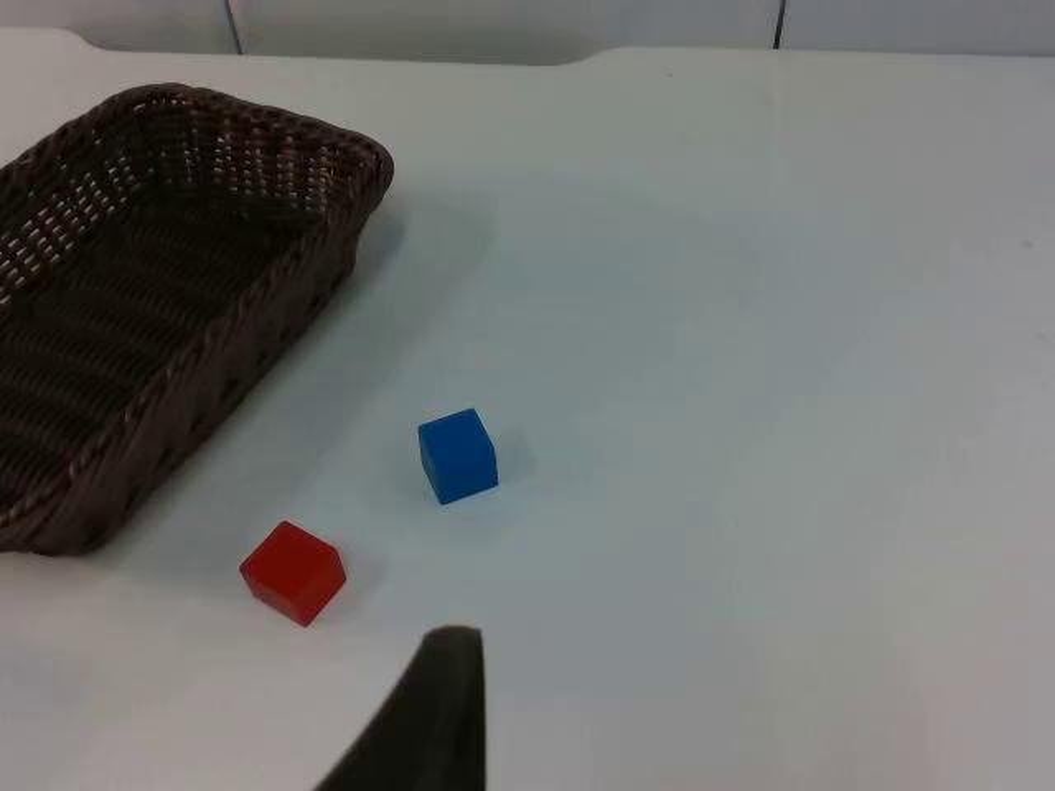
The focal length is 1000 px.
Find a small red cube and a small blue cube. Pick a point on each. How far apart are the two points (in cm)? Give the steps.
Small red cube: pixel (294, 571), depth ≈ 42.3 cm
Small blue cube: pixel (457, 457), depth ≈ 45.5 cm
Gap in the image plane ≈ 8.1 cm
Depth gap = 45.5 − 42.3 = 3.2 cm
Distance = √(gap in the image plane² + depth gap²) = √(8.1² + 3.2²) = 8.7 cm
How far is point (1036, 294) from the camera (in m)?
0.553
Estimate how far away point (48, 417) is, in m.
0.497
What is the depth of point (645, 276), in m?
0.573
